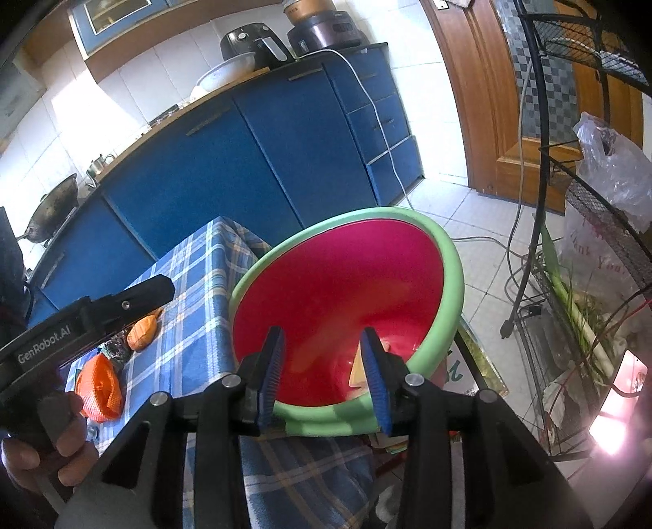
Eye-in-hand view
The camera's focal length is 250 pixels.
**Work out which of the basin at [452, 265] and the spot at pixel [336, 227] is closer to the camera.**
The basin at [452, 265].

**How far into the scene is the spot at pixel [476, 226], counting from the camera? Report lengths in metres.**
0.885 m.

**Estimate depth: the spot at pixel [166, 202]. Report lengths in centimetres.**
59.0 cm.

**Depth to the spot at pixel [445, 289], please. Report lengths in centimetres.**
16.4 cm.

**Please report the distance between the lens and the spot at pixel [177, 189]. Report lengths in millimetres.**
598 mm.

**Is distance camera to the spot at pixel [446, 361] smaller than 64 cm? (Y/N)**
Y.

